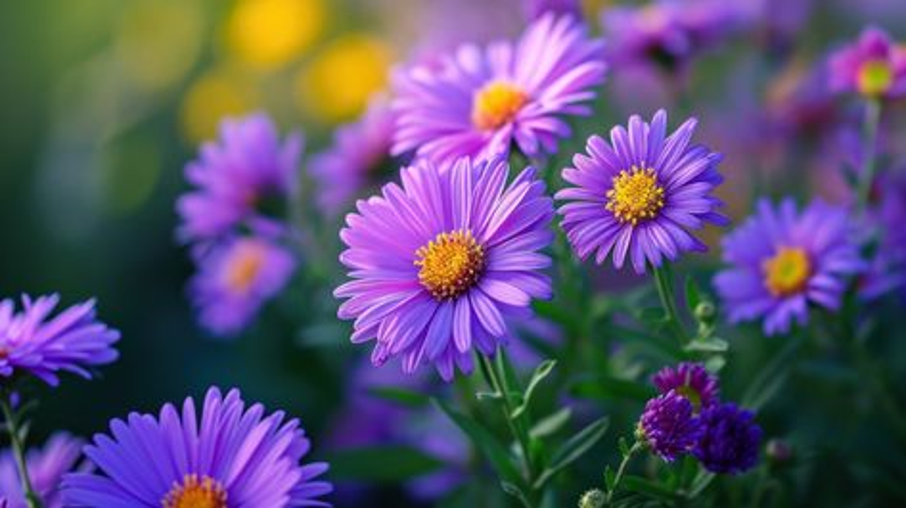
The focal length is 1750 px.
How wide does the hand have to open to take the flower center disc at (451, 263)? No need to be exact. 11 mm
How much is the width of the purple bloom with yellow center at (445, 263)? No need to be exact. 41 mm
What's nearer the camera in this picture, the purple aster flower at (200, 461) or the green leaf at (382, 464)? the purple aster flower
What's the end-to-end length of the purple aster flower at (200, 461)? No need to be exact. 43 mm
